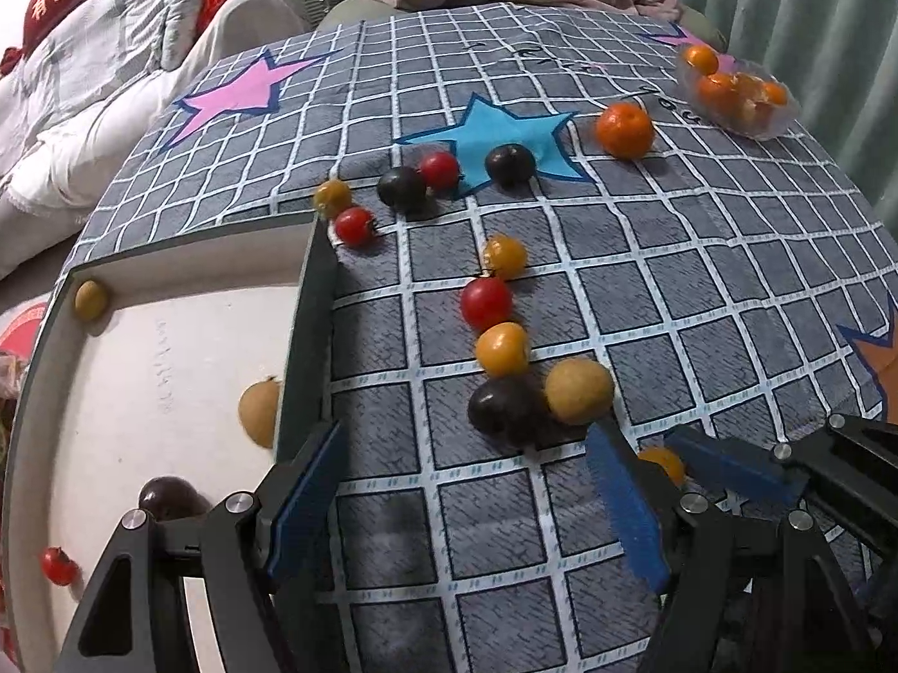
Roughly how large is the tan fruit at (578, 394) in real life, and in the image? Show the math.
Real size ≈ 2.4 cm
Edges: (578, 358), (578, 425)
Size in pixels = 425 − 358 = 67 px
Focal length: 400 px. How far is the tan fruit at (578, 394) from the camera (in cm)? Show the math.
Depth = focal length × real size ÷ size in pixels = 400 × 2.4 ÷ 67 = 14.3 cm
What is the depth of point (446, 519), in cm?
13.0
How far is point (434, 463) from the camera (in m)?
0.14
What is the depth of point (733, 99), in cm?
23.5
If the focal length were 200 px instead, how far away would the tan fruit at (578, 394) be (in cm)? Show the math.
Depth = focal length × real size ÷ size in pixels = 200 × 2.4 ÷ 67 = 7.2 cm
